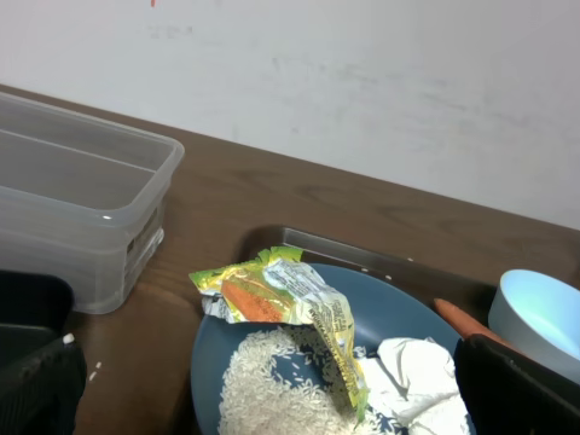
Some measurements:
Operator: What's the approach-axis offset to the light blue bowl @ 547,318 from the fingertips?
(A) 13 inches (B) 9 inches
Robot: B
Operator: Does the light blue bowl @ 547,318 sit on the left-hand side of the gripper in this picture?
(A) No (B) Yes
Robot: A
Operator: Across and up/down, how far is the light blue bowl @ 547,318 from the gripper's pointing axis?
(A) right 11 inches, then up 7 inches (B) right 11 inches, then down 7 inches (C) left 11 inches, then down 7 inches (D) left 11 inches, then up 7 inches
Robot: B
